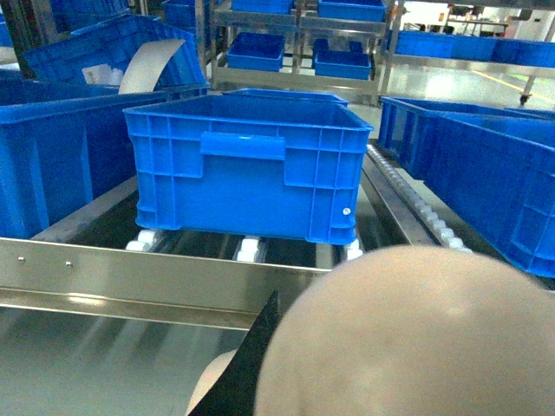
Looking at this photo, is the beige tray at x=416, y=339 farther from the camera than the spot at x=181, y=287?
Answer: Nope.
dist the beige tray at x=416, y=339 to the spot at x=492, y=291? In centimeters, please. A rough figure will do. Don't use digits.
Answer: Two centimetres.
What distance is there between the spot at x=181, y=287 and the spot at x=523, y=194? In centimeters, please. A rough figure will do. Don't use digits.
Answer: Forty-six centimetres.
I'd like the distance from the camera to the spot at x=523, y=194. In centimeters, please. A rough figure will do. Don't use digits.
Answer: Forty-seven centimetres.
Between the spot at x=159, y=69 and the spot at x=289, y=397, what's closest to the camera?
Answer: The spot at x=289, y=397.
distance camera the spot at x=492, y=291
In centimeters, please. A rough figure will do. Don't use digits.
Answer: Seven centimetres.
